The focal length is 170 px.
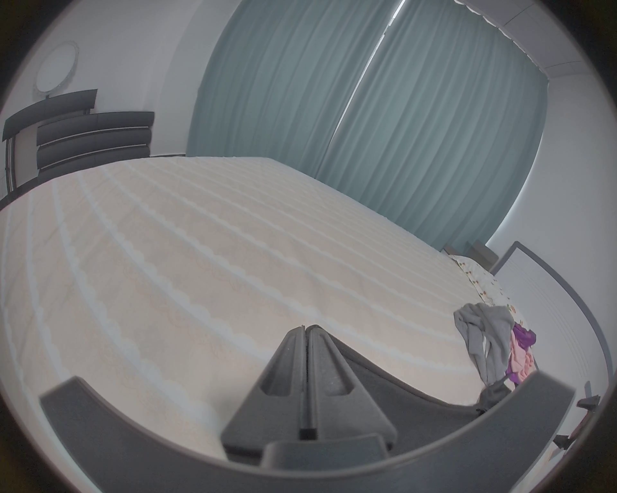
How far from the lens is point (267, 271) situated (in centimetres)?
23.7

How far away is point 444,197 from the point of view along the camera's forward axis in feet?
3.59

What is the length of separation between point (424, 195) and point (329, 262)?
1.30 meters

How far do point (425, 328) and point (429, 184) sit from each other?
129.3 cm

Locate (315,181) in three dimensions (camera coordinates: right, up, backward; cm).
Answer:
(4.9, 39.6, -98.0)

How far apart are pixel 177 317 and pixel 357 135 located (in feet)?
4.72

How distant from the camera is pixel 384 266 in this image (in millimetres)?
409

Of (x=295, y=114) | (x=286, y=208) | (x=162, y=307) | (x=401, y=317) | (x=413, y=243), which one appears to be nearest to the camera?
(x=162, y=307)

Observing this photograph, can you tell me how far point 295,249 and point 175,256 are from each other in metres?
0.20

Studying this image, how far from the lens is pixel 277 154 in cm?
134.8

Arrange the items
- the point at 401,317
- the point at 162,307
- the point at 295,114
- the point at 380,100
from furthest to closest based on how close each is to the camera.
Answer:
the point at 295,114
the point at 380,100
the point at 401,317
the point at 162,307

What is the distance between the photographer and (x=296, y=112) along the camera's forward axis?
114.2 centimetres

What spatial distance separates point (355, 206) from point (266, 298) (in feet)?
2.59

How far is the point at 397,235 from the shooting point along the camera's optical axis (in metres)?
0.76

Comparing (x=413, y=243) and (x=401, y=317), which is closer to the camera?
(x=401, y=317)

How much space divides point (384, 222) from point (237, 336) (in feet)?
3.00

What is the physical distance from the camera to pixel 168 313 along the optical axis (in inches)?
5.14

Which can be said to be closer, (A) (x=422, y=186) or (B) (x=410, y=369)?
(B) (x=410, y=369)

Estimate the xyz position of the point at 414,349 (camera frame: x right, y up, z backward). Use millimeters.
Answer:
(175, -168, -215)

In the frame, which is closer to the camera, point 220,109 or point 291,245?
point 291,245

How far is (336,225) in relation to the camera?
19.59 inches

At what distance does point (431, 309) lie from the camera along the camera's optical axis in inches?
12.99

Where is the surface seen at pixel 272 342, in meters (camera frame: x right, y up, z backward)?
(-0.036, -0.101, -0.158)
